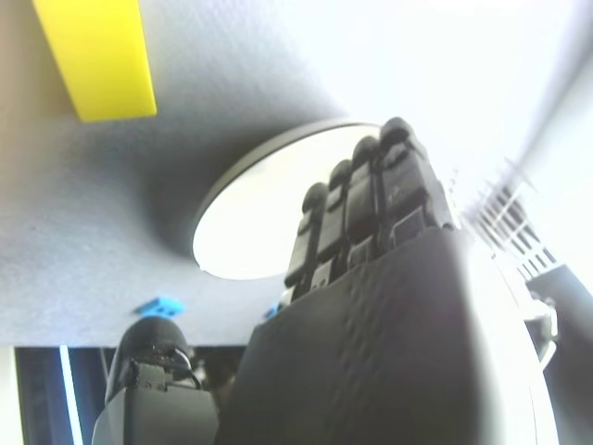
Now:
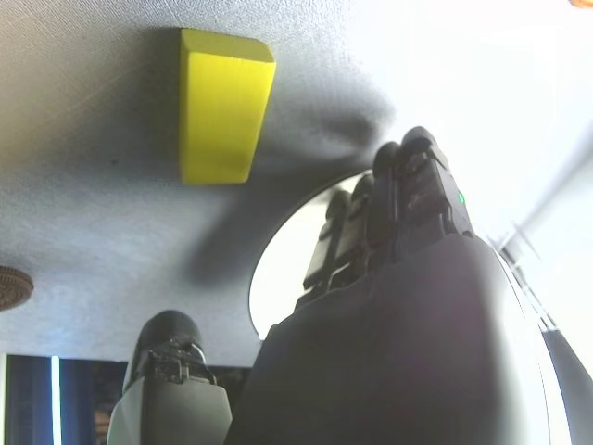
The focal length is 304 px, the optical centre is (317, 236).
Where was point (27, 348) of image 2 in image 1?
[8, 338]
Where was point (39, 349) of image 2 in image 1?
[22, 339]
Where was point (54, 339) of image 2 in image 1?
[30, 326]
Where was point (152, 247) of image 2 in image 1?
[92, 213]
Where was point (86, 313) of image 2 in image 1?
[54, 295]
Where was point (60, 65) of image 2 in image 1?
out of view
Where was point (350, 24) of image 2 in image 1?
out of view
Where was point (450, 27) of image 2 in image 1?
out of view
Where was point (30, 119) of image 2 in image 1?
out of view
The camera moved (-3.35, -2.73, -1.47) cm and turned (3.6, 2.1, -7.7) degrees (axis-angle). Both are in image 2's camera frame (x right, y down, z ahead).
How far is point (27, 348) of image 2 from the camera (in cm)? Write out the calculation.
Match in image 1: (8, 338)
Lens distortion: too large to triangulate
Depth ~ 23.5 cm
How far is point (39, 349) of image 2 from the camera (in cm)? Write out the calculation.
Match in image 1: (22, 339)
Lens distortion: too large to triangulate
Depth ~ 24.4 cm
